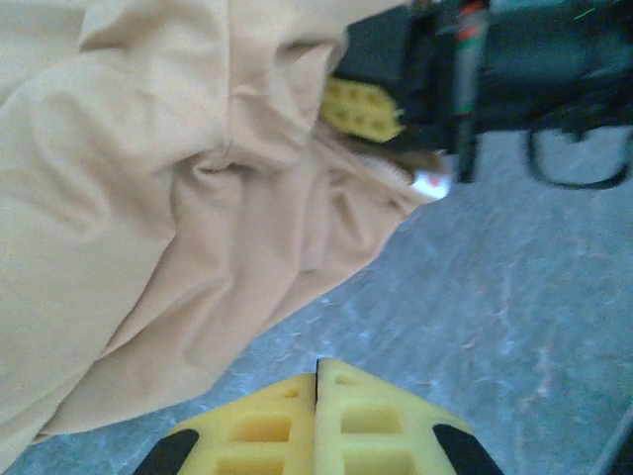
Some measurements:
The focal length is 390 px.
Could you estimate how far the small white label at (433, 184) is from the camera (cm)?
=> 23.4
Give an estimate of the distance between the small white label at (433, 184) and point (568, 224). (in cm)
=> 18.8
Give an estimate of the distance between point (98, 347) and point (463, 351). (in cm)
=> 21.3
Using depth, how far is point (74, 355) from the shirt at (148, 218) (cm)?
=> 6.0
